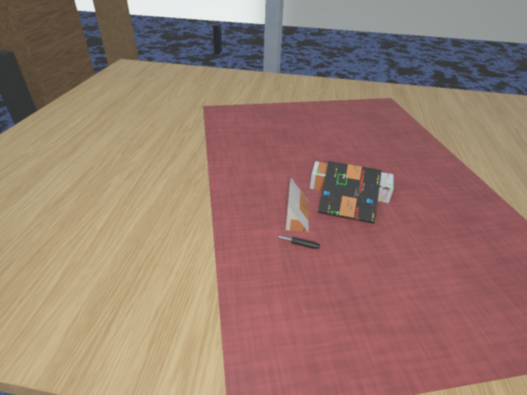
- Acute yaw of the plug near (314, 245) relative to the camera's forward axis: 74 deg
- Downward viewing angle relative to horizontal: 39 deg
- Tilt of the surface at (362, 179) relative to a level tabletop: 27 deg
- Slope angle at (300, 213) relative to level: 55 deg
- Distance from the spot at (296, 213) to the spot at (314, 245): 4.8 cm
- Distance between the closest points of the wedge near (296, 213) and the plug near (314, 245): 1.7 cm
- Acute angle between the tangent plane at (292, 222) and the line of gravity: 0 deg
